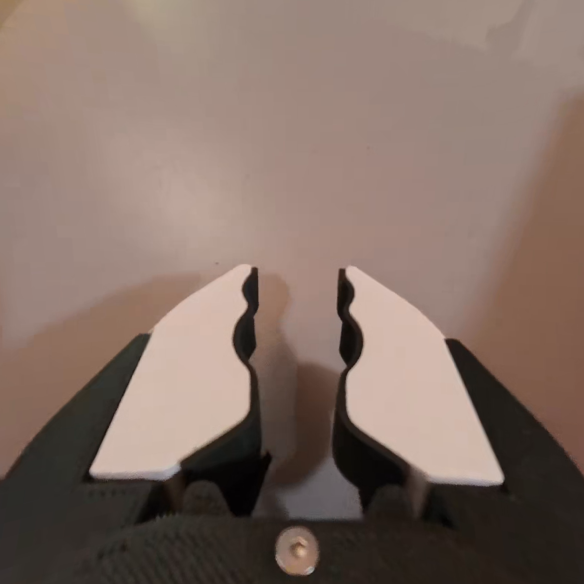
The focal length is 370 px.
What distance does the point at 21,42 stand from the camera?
0.986 feet

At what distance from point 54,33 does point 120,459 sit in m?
0.363

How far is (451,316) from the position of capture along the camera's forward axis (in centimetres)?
16.0

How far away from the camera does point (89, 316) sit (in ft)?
0.631

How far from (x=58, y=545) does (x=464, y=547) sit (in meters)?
0.057

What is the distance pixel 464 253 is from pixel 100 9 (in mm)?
335

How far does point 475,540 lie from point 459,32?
0.881 feet

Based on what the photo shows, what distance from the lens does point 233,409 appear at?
0.246ft

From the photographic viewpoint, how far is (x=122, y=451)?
6.7cm

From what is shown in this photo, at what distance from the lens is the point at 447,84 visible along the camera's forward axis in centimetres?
21.1

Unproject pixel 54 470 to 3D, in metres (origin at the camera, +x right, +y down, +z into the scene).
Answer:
(-0.040, 0.030, 0.064)

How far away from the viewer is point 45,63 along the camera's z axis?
0.284 m

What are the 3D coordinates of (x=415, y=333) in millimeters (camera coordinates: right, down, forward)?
(32, 11, 96)

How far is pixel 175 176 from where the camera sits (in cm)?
21.9

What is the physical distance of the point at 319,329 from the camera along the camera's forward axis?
169mm

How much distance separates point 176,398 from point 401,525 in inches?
1.88

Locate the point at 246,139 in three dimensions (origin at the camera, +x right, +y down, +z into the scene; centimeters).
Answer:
(-2.6, -9.0, 22.1)
